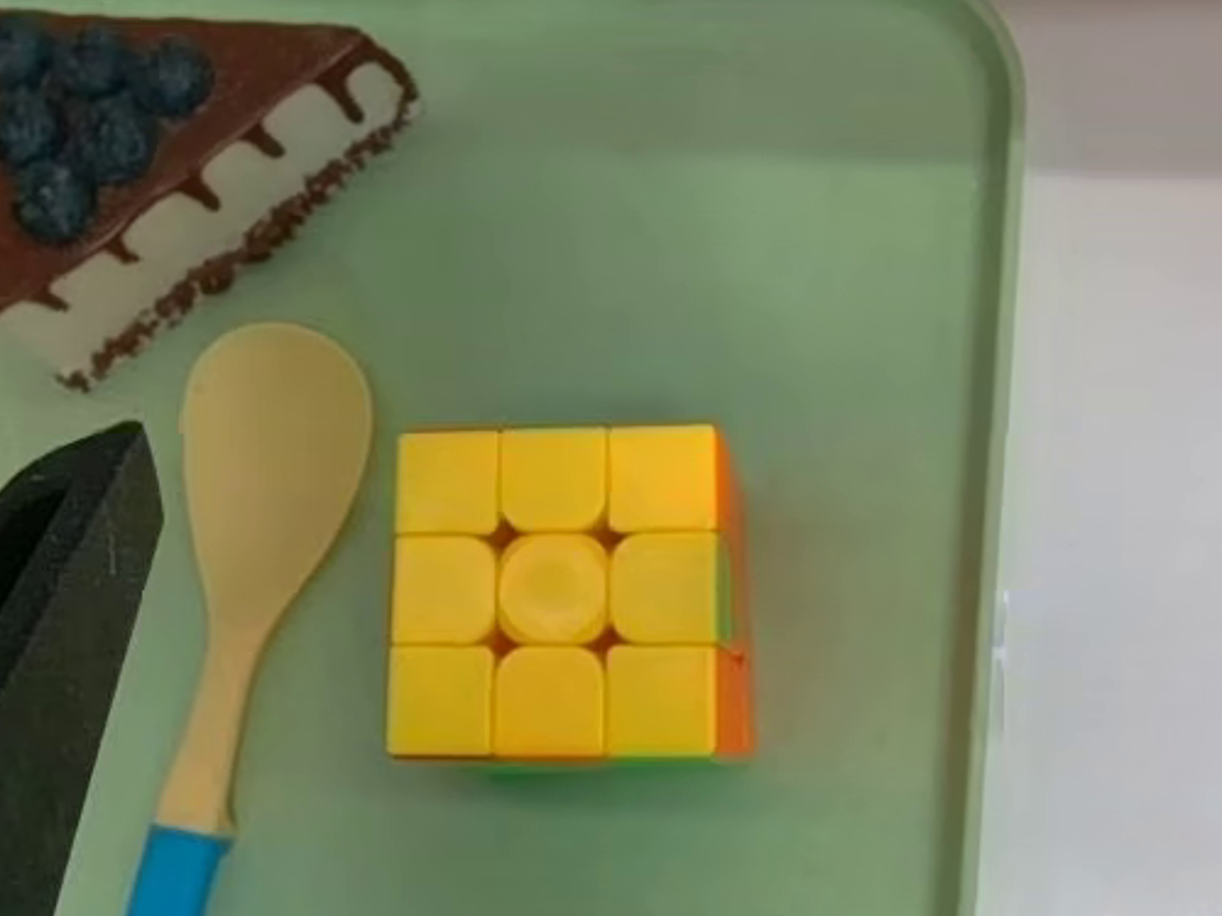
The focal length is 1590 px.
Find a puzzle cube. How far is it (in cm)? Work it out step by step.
Location: (574, 650)
Edge pixels: (570, 429), (570, 762)
Apparent size = 762 - 429 = 333 px
True size ≈ 5.5 cm
Depth = focal length × true size / apparent size = 1590 × 5.5 / 333 = 26.3 cm
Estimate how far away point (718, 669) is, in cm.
26.1
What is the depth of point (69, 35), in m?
0.313
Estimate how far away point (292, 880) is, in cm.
31.8
